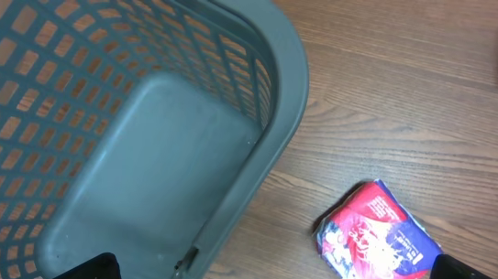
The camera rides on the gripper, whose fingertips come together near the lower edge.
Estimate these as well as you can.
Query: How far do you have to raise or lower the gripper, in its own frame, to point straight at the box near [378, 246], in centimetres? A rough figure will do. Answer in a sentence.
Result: Move the gripper 19 cm down.
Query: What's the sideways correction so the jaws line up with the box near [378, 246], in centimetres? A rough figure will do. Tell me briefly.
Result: Roughly 14 cm to the right for the box.
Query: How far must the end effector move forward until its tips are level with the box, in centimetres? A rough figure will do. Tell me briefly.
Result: 22 cm more.
